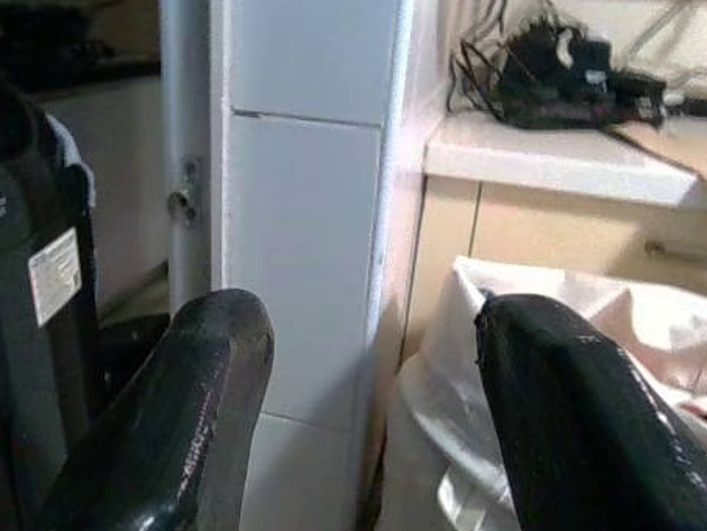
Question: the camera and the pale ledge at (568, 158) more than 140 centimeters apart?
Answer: No.

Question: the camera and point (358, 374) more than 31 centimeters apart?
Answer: Yes.

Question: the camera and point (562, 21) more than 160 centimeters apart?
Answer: No.

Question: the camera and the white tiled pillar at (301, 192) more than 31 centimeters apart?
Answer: Yes.

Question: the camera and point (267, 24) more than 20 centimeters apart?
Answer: Yes.

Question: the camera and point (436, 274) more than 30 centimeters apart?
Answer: Yes.

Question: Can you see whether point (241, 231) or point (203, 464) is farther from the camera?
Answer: Point (241, 231).

